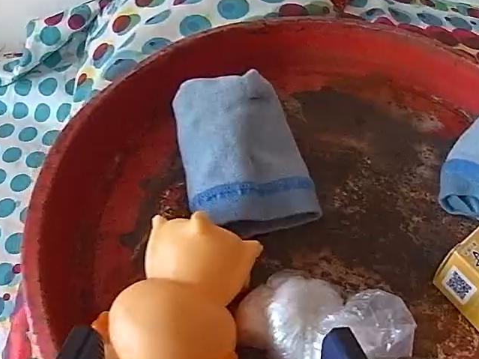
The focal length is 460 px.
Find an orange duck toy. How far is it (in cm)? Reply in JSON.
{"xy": [170, 330], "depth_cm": 16.3}
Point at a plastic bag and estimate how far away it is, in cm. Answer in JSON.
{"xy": [291, 313], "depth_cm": 17.2}
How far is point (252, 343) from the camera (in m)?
0.182
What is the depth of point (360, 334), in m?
0.161
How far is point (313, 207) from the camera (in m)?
0.228
